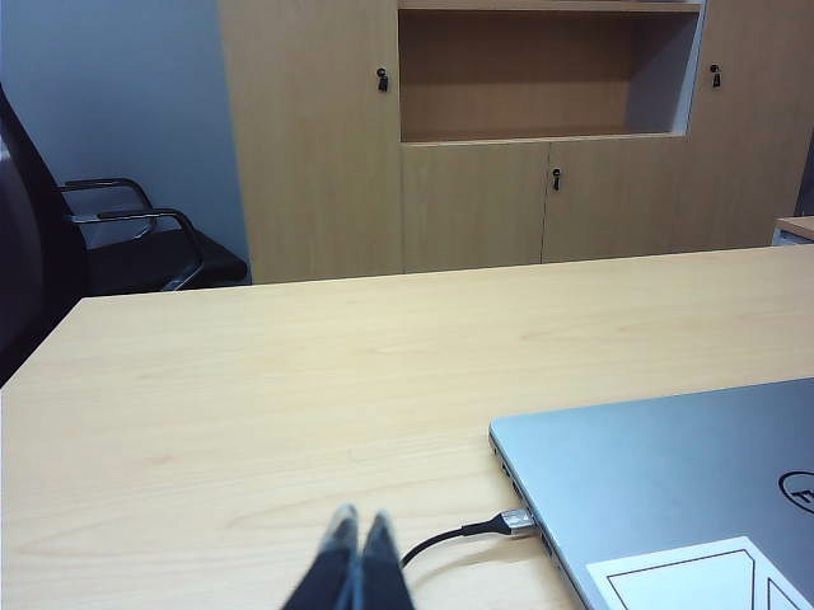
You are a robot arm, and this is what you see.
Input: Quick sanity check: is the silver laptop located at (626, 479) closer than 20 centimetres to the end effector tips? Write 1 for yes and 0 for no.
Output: 0
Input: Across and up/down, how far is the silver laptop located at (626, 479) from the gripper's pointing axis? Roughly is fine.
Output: Right by 13 centimetres, down by 18 centimetres
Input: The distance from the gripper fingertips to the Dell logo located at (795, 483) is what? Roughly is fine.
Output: About 34 centimetres
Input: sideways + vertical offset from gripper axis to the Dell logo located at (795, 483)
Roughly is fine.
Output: Right by 23 centimetres, down by 18 centimetres
